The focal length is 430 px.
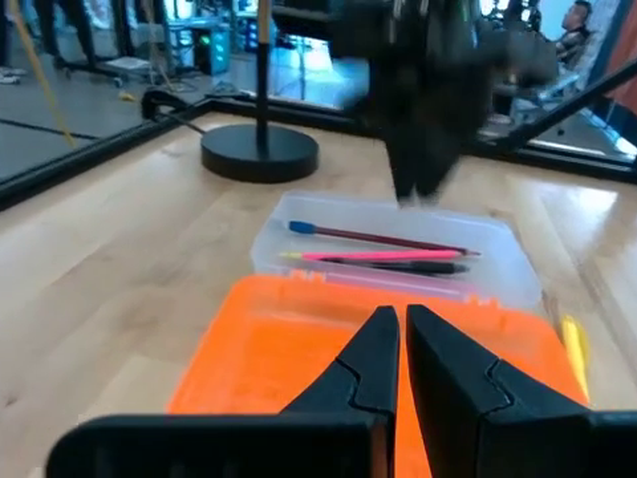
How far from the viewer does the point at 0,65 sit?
3600 millimetres

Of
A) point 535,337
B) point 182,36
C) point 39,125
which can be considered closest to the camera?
point 535,337

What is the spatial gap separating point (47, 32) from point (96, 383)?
451.1 cm

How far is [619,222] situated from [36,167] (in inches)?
26.60

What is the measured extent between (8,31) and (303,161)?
421.8 cm

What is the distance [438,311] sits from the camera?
0.293 metres

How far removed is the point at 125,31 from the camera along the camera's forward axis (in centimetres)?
411.6

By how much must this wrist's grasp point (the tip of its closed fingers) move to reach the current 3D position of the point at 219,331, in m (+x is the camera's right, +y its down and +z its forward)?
(-0.080, 0.036, 0.160)

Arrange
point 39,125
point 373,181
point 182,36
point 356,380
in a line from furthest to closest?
point 182,36
point 39,125
point 373,181
point 356,380

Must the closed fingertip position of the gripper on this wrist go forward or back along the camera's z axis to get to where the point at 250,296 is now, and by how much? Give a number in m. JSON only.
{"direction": "forward", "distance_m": 0.189}

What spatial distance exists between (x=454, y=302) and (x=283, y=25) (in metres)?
1.159

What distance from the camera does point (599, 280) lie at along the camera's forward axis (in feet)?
1.290

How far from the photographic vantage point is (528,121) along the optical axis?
0.680 meters

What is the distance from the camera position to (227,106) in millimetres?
765

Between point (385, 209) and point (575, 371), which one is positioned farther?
point (385, 209)

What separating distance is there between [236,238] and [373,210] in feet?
0.441

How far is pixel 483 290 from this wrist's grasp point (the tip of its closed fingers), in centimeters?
27.9

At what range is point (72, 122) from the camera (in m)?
3.148

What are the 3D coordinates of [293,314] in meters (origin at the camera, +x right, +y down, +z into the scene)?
(-0.017, 0.053, 0.308)

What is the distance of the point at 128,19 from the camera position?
4.088 m

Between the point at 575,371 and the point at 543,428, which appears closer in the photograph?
the point at 543,428

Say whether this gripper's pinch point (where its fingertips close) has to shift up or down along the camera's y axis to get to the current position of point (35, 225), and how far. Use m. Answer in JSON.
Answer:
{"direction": "up", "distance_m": 0.033}

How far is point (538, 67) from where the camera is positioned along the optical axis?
240 millimetres

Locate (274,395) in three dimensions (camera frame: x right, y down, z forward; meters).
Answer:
(-0.026, 0.092, 0.256)

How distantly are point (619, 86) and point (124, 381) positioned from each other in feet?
2.445

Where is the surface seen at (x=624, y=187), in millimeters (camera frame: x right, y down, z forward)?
(481, -81, 630)

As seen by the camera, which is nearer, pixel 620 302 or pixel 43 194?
pixel 620 302
